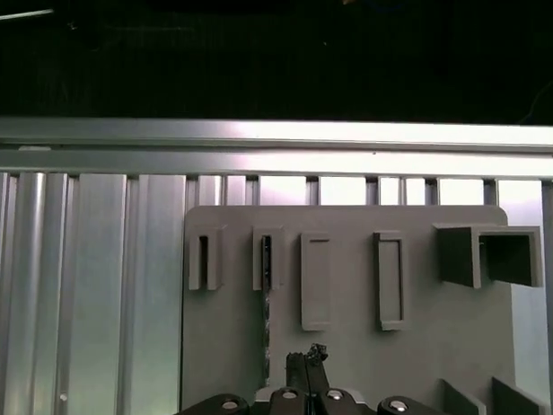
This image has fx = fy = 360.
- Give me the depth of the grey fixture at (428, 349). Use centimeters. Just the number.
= 22.2
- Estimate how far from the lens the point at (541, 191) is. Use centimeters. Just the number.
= 24.1
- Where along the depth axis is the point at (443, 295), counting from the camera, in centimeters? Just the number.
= 22.5
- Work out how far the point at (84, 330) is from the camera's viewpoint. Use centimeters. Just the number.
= 22.4
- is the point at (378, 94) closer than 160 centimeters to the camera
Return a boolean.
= True
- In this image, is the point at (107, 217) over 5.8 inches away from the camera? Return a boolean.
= True
